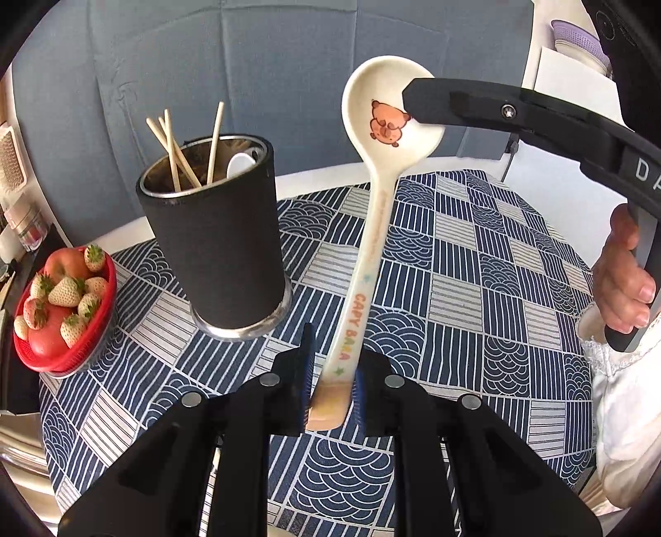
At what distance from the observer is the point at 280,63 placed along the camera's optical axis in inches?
10.96

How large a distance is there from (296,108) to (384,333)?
1.160 feet

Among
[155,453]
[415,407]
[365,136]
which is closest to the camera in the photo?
[155,453]

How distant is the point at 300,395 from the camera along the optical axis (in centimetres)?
7.4

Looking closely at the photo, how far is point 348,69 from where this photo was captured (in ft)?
1.051

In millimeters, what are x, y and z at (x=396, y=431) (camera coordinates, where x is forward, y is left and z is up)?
(61, -20, -47)

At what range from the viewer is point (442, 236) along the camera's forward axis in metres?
0.358

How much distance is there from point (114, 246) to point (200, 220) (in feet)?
1.098

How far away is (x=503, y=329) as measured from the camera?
0.254 m

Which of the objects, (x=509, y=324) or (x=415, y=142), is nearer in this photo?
(x=415, y=142)

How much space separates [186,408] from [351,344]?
0.064 metres

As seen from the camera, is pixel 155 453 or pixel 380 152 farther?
pixel 380 152

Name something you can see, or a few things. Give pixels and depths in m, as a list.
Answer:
- black utensil holder [215,248]: 0.156 m
- blue patterned tablecloth [475,298]: 0.284 m
- cream ceramic spoon [374,244]: 0.112 m
- white spoon [240,163]: 0.195 m

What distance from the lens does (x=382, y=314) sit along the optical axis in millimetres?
265

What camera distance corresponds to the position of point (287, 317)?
0.256 metres

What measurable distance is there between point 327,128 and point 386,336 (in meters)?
0.351

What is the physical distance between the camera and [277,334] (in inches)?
9.56

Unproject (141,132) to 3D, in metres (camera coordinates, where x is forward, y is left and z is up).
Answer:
(0.259, 0.279, 0.203)
